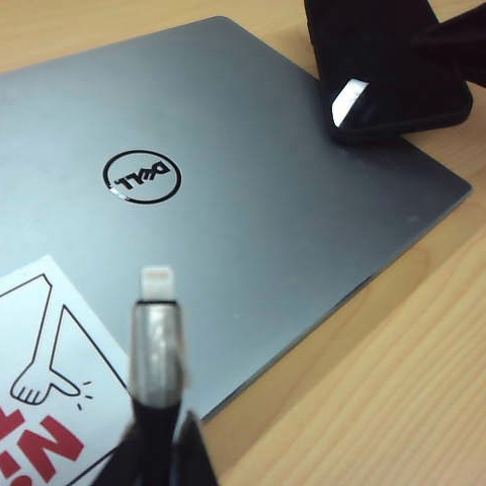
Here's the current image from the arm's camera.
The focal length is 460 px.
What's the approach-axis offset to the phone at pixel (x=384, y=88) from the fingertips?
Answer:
24 centimeters.
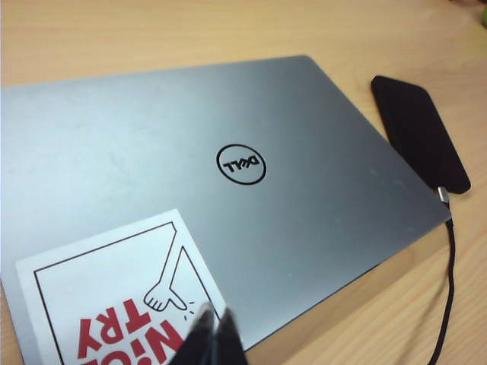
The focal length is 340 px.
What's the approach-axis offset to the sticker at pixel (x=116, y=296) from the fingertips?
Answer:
7 centimeters.
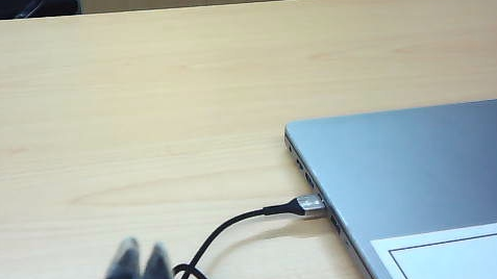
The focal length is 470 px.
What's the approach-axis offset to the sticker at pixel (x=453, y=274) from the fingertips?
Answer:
11 centimeters.
